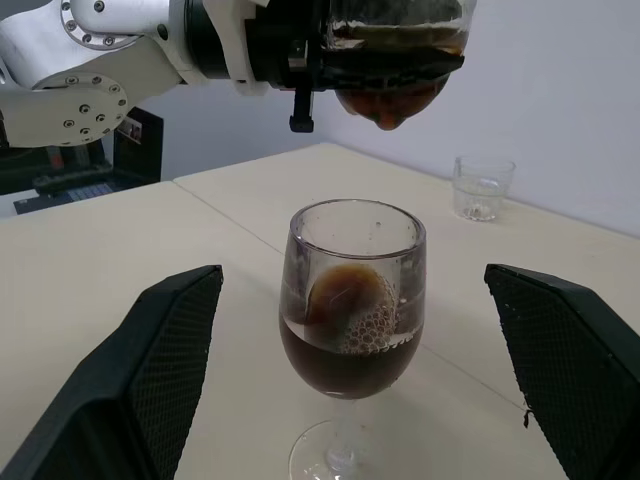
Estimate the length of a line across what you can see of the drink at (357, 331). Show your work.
True span ≈ 6.9 cm
Edges: (280, 331), (421, 331)
Span in the image = 421 - 280 = 141 px
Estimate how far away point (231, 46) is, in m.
0.19
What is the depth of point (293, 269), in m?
0.18
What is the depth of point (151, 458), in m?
0.06
